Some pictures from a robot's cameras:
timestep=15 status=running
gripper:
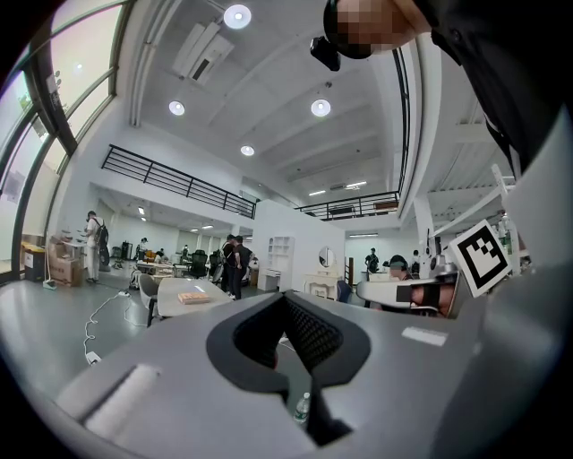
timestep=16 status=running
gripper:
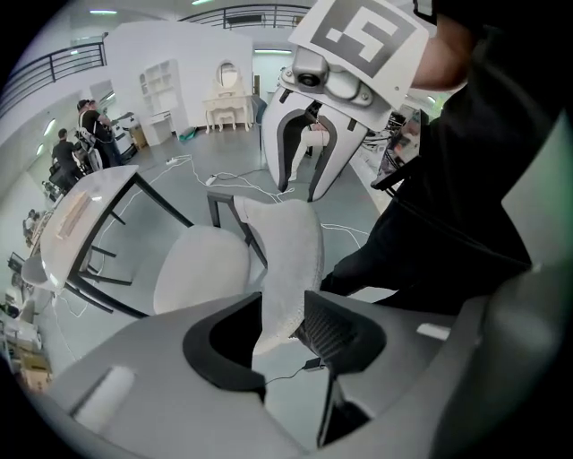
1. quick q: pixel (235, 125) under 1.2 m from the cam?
nope
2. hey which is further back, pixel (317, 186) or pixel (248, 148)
pixel (248, 148)
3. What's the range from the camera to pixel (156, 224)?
1.09 m
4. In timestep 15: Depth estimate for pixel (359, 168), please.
5.86 m
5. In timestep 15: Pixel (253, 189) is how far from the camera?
6.60 m
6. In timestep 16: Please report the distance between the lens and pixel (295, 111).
0.11 m
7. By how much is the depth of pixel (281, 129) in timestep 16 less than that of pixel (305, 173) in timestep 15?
6.76 m
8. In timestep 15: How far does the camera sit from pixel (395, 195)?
4.25 m
